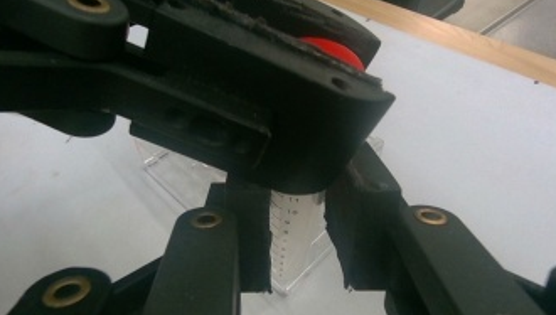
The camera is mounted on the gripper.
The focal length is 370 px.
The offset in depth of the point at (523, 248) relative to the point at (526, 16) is -182 centimetres.
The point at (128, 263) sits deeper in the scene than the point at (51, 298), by 17 centimetres.
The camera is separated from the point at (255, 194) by 8 centimetres.
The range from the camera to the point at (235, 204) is 8 centimetres.
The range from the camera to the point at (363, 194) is 8 centimetres.
